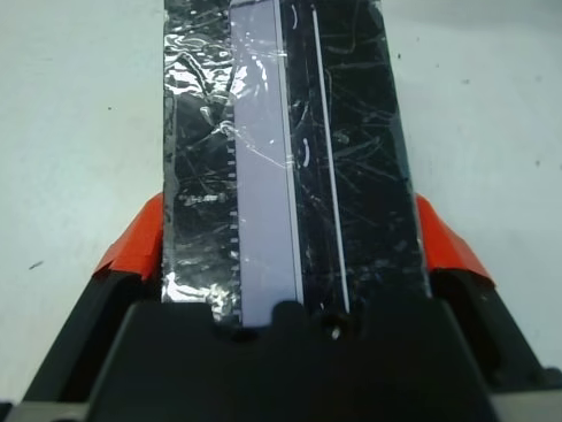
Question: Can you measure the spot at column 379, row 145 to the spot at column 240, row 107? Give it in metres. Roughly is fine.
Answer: About 0.04m

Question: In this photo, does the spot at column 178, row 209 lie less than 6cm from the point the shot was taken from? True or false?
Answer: False

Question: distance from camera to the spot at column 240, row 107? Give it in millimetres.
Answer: About 95mm

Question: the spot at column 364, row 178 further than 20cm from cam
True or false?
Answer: False

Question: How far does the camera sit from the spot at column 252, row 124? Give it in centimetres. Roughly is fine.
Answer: About 9cm

